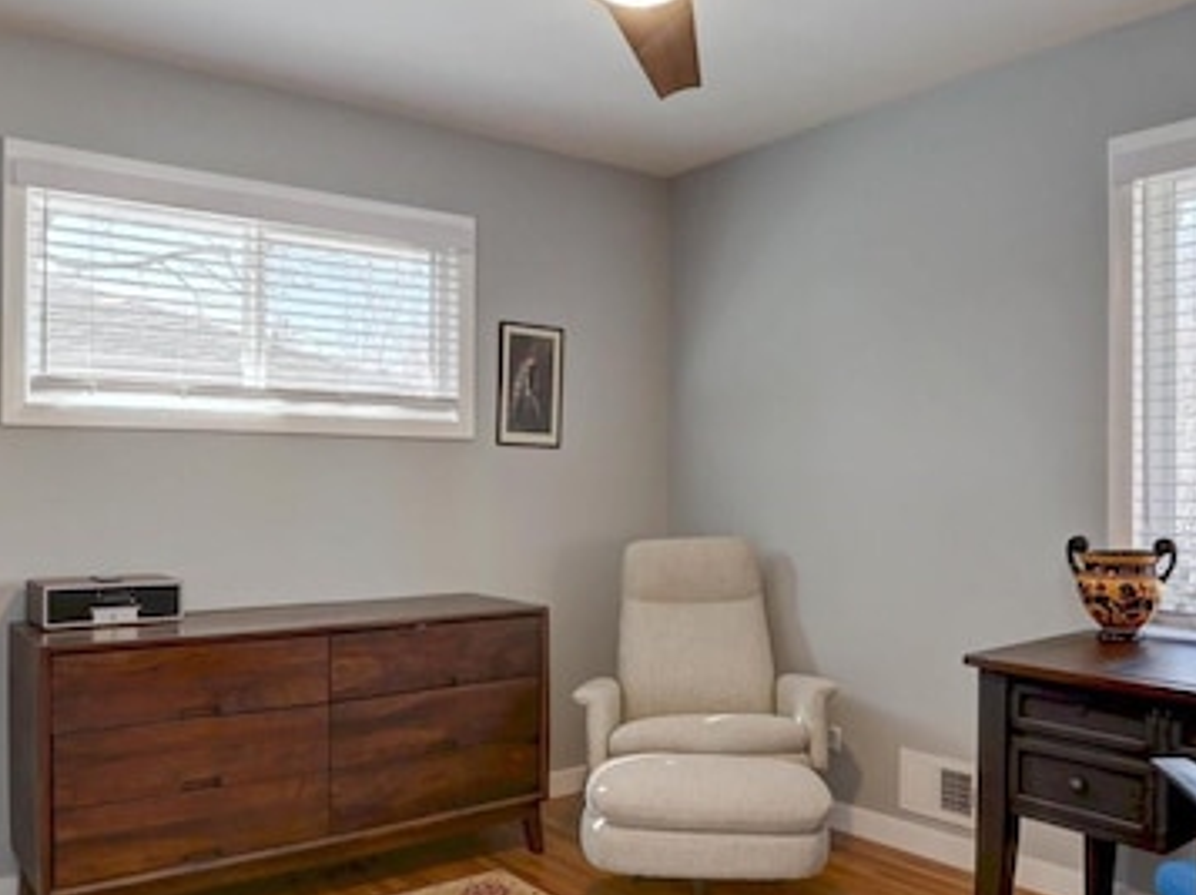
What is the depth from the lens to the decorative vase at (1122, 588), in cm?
277.0
